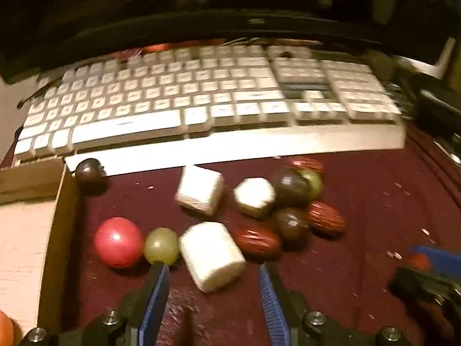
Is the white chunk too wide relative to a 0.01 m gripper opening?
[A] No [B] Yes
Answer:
B
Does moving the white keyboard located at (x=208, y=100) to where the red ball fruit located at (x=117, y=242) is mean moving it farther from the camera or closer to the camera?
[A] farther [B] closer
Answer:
B
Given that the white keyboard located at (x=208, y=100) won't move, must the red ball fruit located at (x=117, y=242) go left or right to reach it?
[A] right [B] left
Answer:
A
